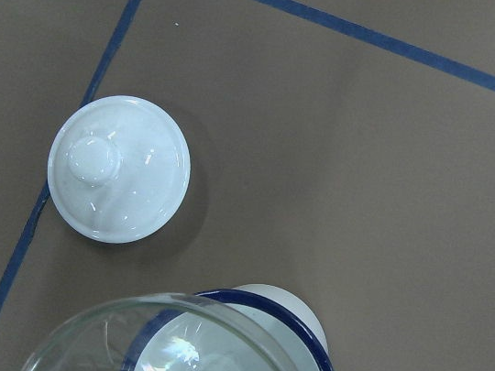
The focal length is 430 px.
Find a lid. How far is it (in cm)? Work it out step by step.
Location: (118, 160)
Edges: (54, 201), (183, 137)
Size in pixels = √((183 − 54)² + (201 − 137)²) = 144 px
Actual size ≈ 10.2 cm
Distance = focal length × actual size / size in pixels = 430 × 10.2 / 144 = 30.5 cm
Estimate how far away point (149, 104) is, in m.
0.307
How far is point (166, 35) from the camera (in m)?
0.322
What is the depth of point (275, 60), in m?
0.311
